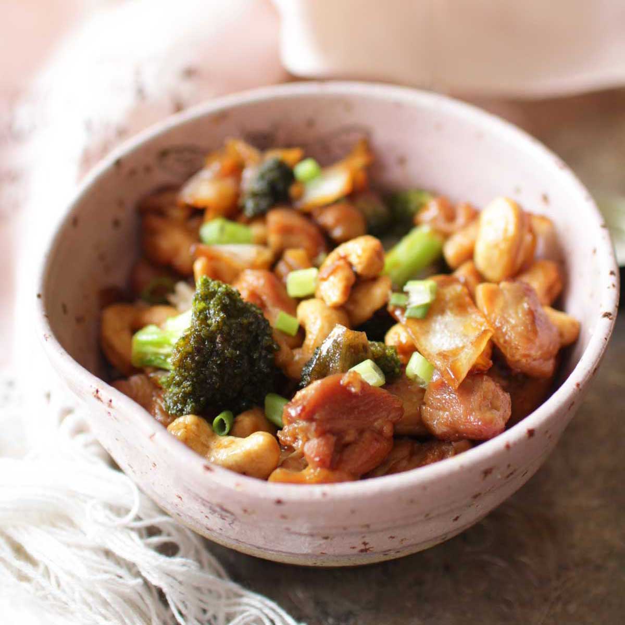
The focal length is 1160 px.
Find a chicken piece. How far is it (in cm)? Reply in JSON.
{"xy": [341, 424], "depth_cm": 25.5}
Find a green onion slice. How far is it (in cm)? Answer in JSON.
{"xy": [224, 232], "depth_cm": 32.1}
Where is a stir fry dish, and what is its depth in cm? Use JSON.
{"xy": [333, 319], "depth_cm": 28.4}
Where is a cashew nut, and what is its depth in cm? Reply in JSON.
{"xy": [229, 447], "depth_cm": 25.9}
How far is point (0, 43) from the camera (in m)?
0.40
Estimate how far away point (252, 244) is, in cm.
32.0
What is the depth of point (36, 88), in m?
0.39
